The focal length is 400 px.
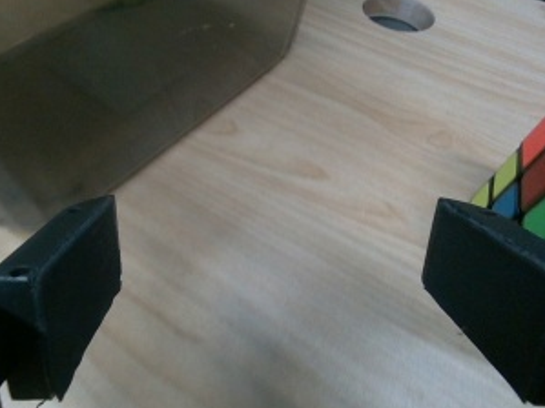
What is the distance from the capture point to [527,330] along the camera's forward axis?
72mm

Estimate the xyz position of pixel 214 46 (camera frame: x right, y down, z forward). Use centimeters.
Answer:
(-2.5, -6.7, 16.5)

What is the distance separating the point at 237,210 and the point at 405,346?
0.270 ft

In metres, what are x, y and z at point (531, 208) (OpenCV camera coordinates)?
(0.080, 0.001, 0.131)

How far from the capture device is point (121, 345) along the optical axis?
0.432 feet

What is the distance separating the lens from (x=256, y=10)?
6.91 inches

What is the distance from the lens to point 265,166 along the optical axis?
0.611ft

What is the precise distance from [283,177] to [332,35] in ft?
0.410

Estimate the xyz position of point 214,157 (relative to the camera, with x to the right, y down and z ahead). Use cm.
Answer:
(-2.8, -2.2, 18.5)

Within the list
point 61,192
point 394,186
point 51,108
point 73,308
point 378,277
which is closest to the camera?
point 73,308

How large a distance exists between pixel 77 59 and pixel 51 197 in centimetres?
5.7

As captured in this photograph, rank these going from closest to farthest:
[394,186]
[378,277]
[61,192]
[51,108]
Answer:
[51,108], [61,192], [378,277], [394,186]

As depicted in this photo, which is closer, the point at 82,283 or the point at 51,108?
the point at 82,283

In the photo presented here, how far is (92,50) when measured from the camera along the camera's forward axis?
0.100 meters

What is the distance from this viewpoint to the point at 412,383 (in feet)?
0.456

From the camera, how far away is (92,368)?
0.126 m

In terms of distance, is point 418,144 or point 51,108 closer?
point 51,108

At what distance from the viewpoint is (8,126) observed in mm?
106

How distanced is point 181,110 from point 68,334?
4.92 inches

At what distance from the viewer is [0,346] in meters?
0.059

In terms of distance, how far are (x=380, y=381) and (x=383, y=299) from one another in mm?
30

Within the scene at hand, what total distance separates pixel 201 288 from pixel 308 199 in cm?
6.3

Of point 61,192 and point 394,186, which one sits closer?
point 61,192
